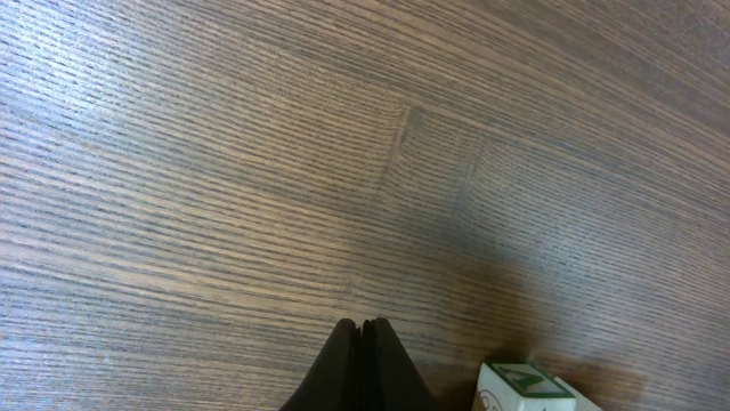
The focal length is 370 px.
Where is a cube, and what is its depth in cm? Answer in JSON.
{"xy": [516, 388], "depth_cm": 15.4}
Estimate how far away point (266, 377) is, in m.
0.147
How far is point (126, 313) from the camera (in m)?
0.130
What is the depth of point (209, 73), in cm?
12.9
